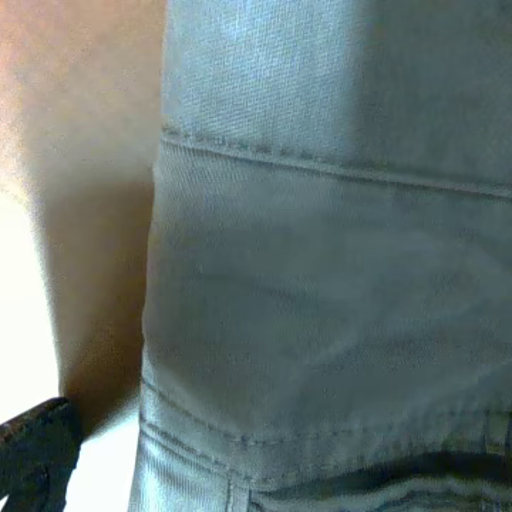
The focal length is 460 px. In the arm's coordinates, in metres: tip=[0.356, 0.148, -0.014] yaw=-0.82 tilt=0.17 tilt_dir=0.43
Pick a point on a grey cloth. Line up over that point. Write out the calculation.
Grey cloth: pixel (452, 226)
Going straight down, the gripper lands at: (295, 420)
Error right in the picture ≈ 0.030 m
Error up in the picture ≈ 0.041 m
Picture right, in the arm's axes = (cos(yaw), sin(yaw)) = (cos(-0.82), sin(-0.82)) = (0.682, -0.731)
Picture up, in the arm's axes = (-sin(yaw), cos(yaw)) = (0.731, 0.682)
Move = error right · picture right + error up · picture up = 0.030 · (0.682, -0.731) + 0.041 · (0.731, 0.682) = (0.050, 0.006) m
New position = tip + move = (0.356, 0.148) + (0.050, 0.006) = (0.406, 0.154) m
Length of the move = √(0.050² + 0.006²) = 0.050 m
Lined up before the move (within 0.02 m)? 0.050 ≥ 0.02, so no
